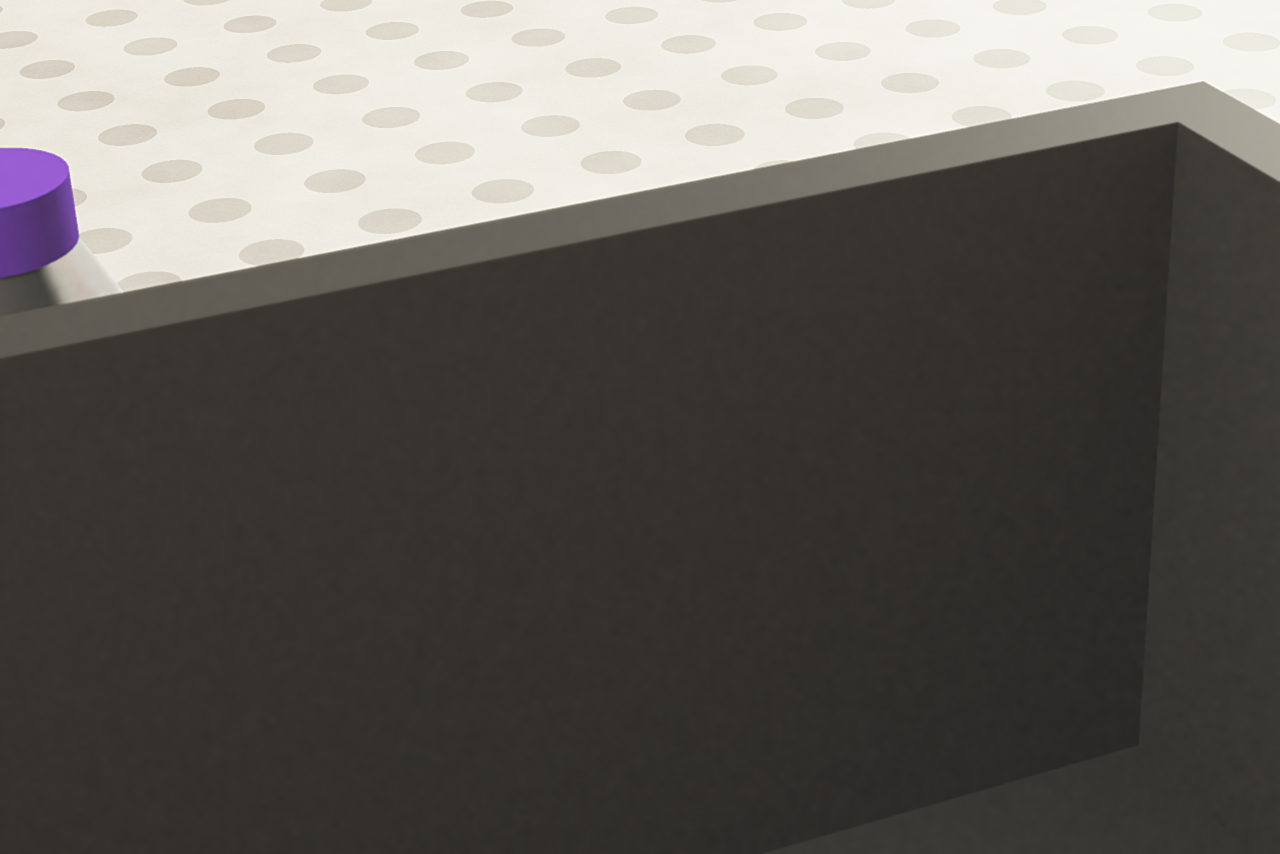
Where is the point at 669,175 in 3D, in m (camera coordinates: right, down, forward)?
(0.008, -0.068, 0.697)

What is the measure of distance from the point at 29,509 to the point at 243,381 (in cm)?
3.4

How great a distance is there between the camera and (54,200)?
1.494 feet

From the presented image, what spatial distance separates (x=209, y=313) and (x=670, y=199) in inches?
2.81

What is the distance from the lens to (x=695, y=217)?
0.371 m

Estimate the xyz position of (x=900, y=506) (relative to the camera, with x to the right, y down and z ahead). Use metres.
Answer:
(0.041, 0.013, 0.408)

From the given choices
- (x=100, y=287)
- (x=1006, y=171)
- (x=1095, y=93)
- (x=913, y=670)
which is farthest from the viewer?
(x=1095, y=93)

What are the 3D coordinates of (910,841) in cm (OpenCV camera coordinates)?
(4.5, 6.9, 42.9)

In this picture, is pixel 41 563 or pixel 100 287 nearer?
pixel 41 563

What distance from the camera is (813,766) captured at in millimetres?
424

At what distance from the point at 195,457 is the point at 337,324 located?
2.7 cm

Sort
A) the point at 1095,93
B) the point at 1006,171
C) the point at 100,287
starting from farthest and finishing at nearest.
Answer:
the point at 1095,93 > the point at 100,287 > the point at 1006,171

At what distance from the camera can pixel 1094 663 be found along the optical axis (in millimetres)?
438

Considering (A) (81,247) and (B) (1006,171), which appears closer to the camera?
(B) (1006,171)

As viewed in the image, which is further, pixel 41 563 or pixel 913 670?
pixel 913 670

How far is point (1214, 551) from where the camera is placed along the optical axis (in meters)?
0.413

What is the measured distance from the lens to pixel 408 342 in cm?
36.1

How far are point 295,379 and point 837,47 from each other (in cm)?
45.1

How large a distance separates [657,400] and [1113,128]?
0.083 meters

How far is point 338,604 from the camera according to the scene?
37.5 cm

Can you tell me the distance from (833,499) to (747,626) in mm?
25

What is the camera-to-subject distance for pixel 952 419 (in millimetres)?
404

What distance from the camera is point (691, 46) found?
30.99 inches
